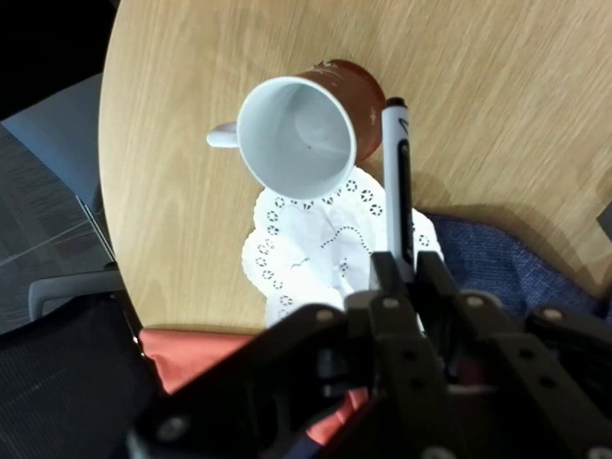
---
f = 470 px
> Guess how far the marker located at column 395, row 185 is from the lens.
16.7 centimetres
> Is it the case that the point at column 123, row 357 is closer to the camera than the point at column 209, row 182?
nope
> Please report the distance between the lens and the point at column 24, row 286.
215.1 centimetres
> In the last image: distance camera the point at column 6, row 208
196.2 centimetres
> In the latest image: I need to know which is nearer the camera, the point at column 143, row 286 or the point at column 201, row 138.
the point at column 201, row 138
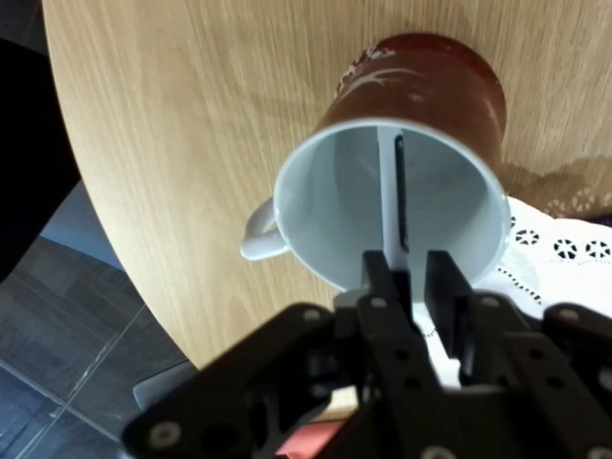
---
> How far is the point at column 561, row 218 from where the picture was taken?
25.8 centimetres
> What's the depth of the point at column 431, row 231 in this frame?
23.4 centimetres
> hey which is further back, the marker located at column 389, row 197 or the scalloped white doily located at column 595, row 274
the scalloped white doily
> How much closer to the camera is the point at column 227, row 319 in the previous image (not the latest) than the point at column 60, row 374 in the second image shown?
206.0 centimetres
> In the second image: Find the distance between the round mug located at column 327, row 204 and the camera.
23.4 centimetres
